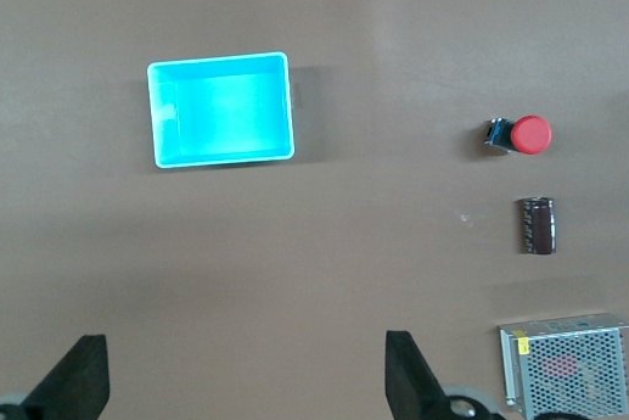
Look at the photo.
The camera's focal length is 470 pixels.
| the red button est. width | 37 mm |
